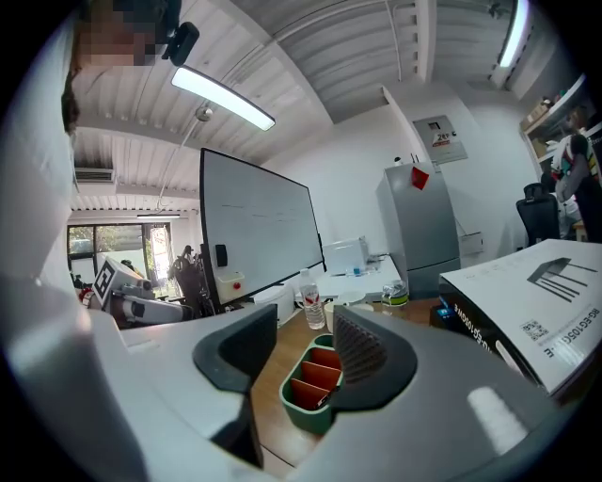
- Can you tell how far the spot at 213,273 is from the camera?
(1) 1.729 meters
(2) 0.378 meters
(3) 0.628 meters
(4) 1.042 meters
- (3)
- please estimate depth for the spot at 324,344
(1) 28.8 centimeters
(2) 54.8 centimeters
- (1)
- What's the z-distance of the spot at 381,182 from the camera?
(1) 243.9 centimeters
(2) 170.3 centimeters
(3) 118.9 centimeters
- (3)
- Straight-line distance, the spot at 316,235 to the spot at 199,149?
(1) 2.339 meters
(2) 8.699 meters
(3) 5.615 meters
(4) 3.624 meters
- (1)
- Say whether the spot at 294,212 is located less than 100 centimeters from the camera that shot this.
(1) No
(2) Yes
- (1)
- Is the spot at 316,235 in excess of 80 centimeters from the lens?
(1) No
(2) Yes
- (2)
